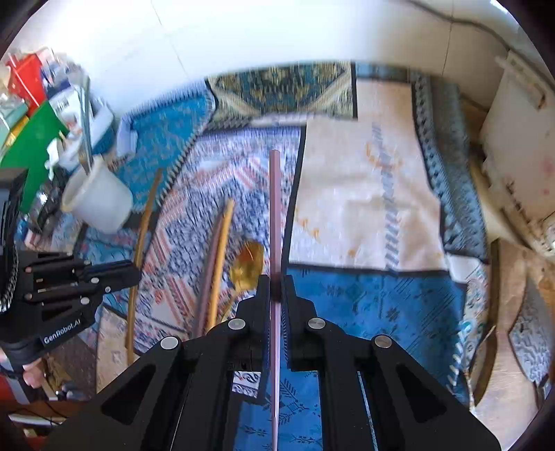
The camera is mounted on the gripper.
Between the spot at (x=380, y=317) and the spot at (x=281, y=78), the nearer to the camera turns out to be the spot at (x=380, y=317).
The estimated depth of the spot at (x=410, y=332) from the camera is 14.6 cm.
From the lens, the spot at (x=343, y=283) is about 18.0 cm away.
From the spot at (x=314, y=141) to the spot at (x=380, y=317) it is 21.7 cm.
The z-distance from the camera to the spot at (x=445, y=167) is 20.5 cm.
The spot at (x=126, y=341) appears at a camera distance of 18.9 cm.
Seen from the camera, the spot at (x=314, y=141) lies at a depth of 25.5 cm.
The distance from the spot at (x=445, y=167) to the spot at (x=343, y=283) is 21.3 cm.
